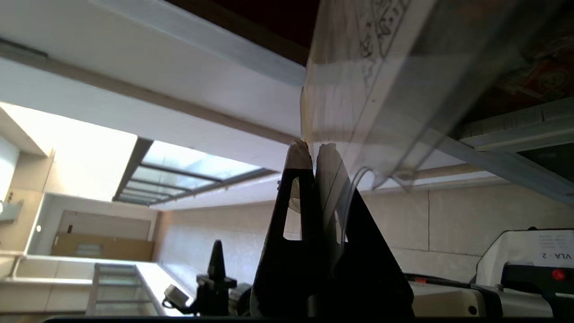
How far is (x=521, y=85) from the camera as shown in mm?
327

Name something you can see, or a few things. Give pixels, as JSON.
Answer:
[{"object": "inspection card", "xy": [385, 80]}]

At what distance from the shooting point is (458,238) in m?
1.292

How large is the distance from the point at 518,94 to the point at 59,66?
0.949 metres

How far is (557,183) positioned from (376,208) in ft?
4.237

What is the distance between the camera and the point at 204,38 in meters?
0.233

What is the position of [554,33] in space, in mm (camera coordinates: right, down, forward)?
(259, -128, 281)

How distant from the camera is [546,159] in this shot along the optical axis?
391 mm

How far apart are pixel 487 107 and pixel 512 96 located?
27 millimetres

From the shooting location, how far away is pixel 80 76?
755 mm

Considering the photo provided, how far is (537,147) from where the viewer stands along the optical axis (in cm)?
34.1

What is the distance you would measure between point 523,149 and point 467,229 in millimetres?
1080

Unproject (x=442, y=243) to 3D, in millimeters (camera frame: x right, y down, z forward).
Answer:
(716, 369, 1353)

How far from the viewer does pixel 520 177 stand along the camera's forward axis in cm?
46.6

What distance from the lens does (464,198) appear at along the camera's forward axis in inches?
51.43
